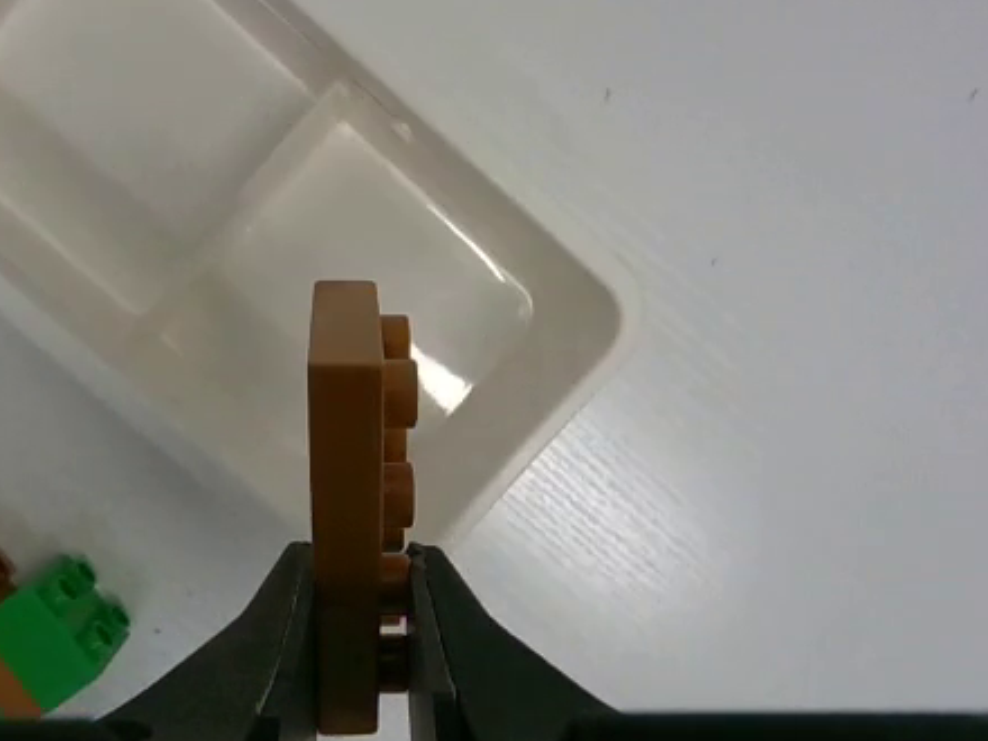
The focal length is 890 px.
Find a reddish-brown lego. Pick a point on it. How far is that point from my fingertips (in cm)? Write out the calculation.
Where the fingertips would meet: at (363, 559), depth ≈ 14.9 cm
Reddish-brown lego: at (360, 369), depth ≈ 11.0 cm
Ahead = object depth − fingertip depth = 11.0 − 14.9 = -3.9 cm
Right of the fingertips ≈ 0.0 cm
Down from the fingertips ≈ -2.9 cm
Straight-line distance = √(ahead² + right² + down²) = √((-3.9)² + 0.0² + (-2.9)²) = 4.9 cm
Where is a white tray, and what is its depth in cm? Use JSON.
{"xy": [52, 59], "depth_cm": 24.0}
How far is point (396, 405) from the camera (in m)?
0.120
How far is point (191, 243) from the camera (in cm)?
24.7
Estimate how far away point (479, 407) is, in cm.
24.7
